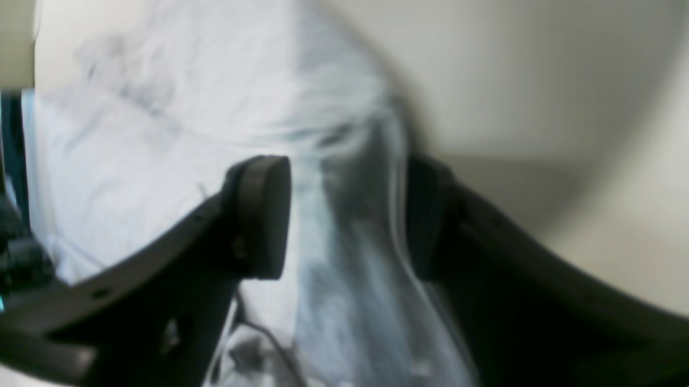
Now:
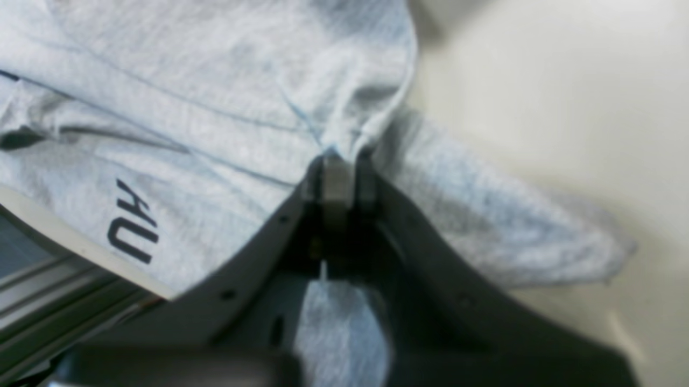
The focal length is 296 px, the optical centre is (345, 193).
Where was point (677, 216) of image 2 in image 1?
out of view
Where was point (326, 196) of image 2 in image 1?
moved
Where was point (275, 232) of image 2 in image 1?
on the gripper
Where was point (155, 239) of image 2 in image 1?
out of view
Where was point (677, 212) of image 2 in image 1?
out of view
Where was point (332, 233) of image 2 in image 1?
moved
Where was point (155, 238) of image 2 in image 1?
out of view
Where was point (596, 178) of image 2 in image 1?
out of view
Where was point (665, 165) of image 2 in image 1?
out of view
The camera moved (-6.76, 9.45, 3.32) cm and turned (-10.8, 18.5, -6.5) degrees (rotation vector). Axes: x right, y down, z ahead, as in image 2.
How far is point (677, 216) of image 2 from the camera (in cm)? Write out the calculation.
In image 1: out of view, so can't triangulate
Depth ≈ 10.5 cm
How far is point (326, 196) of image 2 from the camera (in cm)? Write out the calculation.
In image 1: it moved, so can't triangulate
Depth ≈ 9.0 cm
